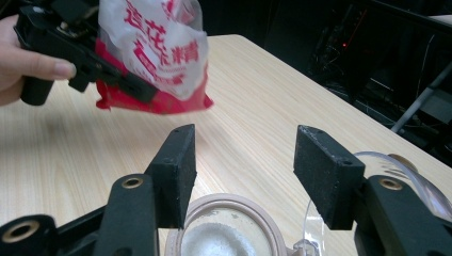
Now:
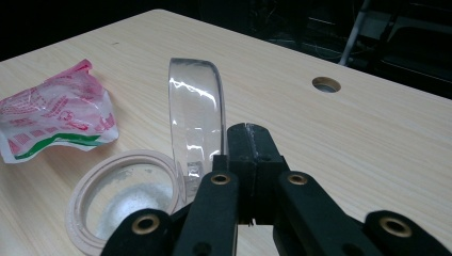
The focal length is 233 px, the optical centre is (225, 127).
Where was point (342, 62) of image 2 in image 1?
[393, 131]
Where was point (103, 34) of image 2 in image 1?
hidden
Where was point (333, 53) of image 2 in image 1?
[384, 119]
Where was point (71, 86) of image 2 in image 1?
hidden
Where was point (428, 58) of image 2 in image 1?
out of view
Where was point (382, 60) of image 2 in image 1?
[446, 146]
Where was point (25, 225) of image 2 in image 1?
hidden
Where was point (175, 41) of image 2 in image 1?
[252, 71]
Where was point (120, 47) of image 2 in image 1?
hidden
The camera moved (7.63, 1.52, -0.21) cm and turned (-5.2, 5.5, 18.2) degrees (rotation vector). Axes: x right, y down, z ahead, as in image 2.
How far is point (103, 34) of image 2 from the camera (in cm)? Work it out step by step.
Match in image 1: hidden, so can't triangulate
Depth ≈ 55.6 cm
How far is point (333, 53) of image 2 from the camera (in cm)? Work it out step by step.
Match in image 1: (384, 119)
Lens distortion: small
With the camera's turn undone = (384, 119) rotated by (5.2, -5.5, -18.2) degrees = (343, 55)
Shift in x = 343 − 333 = 10 px
Pixels from centre = 343 − 225 = 118 px
Depth = (focal length × move right − pixels from centre × move ahead) ÷ shift = (233 × 7.63 − 118 × (-0.21)) ÷ 10 = (1777.79 − (-24.78)) ÷ 10 = 1802.57 ÷ 10 = 180.3 cm
